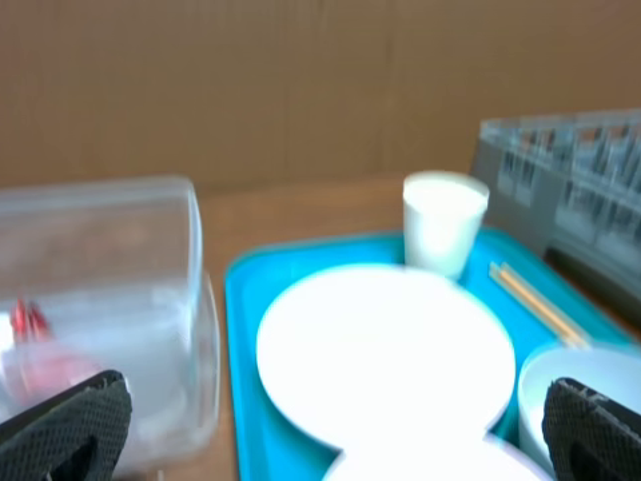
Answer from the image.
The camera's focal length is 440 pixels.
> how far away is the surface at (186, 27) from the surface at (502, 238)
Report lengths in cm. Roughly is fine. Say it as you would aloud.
forty-three centimetres
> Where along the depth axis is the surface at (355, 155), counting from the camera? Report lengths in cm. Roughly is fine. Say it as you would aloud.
sixty-five centimetres
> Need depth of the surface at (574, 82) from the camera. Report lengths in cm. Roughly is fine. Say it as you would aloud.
seventy centimetres
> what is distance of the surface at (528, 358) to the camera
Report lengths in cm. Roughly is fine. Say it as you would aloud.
thirty-four centimetres
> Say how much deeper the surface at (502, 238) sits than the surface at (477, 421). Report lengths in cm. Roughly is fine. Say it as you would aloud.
twenty centimetres
